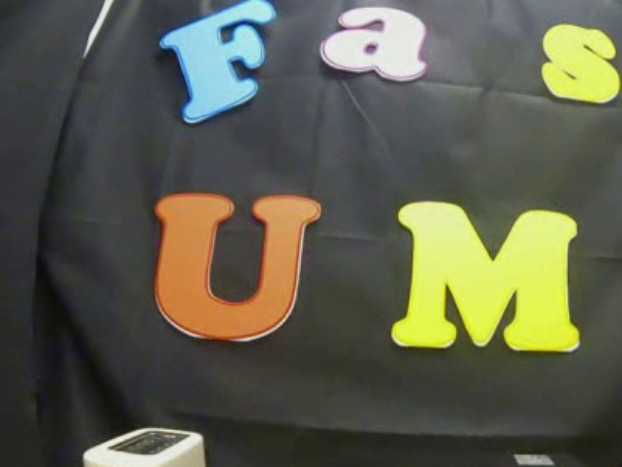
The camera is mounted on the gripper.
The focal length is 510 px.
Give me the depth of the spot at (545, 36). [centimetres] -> about 92.8 cm
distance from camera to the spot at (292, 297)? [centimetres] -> about 83.3 cm
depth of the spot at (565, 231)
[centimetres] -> about 80.5 cm
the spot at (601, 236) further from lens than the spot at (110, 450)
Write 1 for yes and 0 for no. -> 1
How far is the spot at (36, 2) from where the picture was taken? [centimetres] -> about 79.4 cm
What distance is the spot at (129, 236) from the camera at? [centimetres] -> about 88.2 cm
